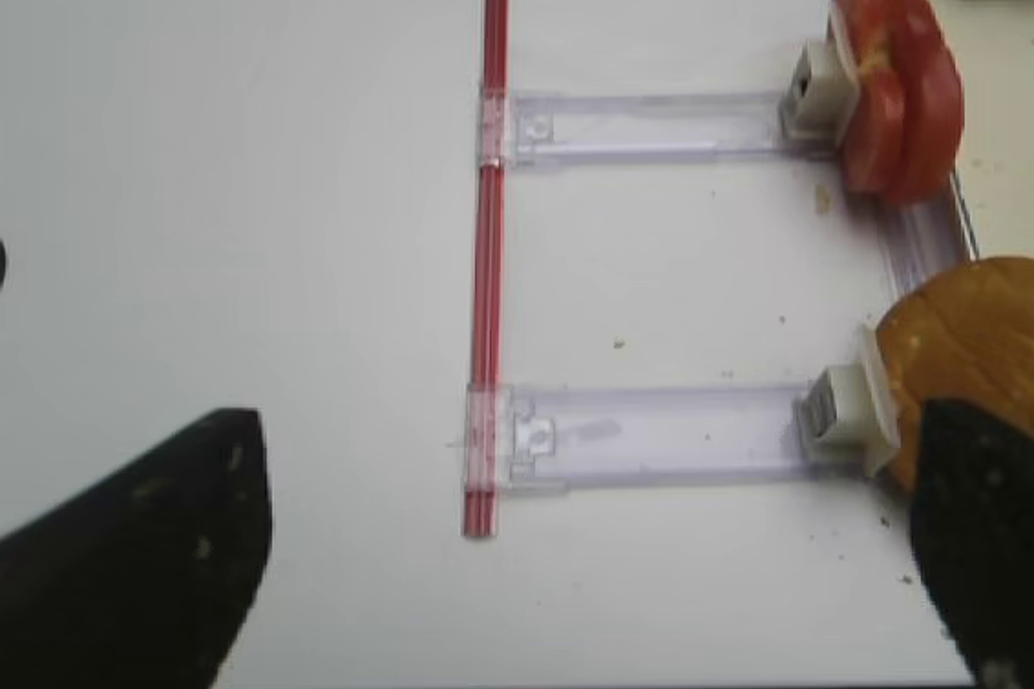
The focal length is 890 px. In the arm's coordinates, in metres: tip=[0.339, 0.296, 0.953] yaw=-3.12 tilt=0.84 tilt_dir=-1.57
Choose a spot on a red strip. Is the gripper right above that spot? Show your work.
Red strip: at (488, 233)
Spot straight below the gripper: (570, 615)
Gap right in the image: about -0.034 m
Gap up in the image: about 0.147 m
Image right, in the arm's axes = (cos(yaw), sin(yaw)) = (cos(-3.12), sin(-3.12)) = (-1.000, -0.022)
Image up, in the arm's axes = (-sin(yaw), cos(yaw)) = (0.022, -1.000)
Move = gap right * image right + gap up * image up = -0.034 * (-1.000, -0.022) + 0.147 * (0.022, -1.000) = (0.037, -0.146) m
Goal = tip + move = (0.339, 0.296) + (0.037, -0.146) = (0.376, 0.150) m
Length of the move = sqrt(0.037^2 + (-0.146)^2) = 0.151 m
Lined up (within 0.02 m)? 0.151 >= 0.02, so no
